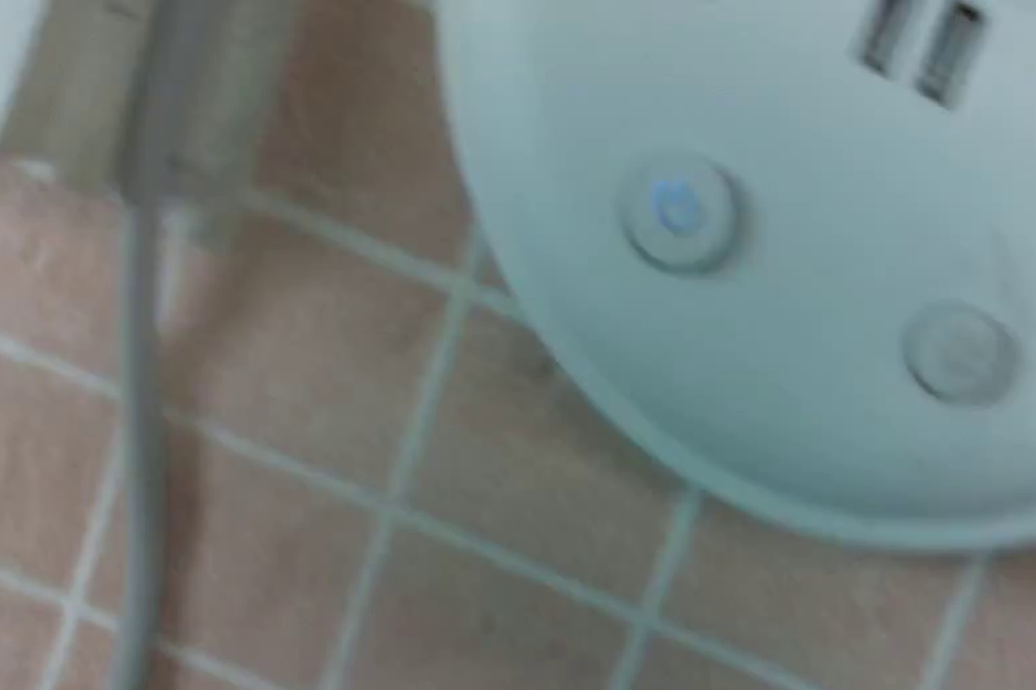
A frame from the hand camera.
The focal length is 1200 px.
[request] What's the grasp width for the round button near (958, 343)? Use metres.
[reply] 0.016 metres
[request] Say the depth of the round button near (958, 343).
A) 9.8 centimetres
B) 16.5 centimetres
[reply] B
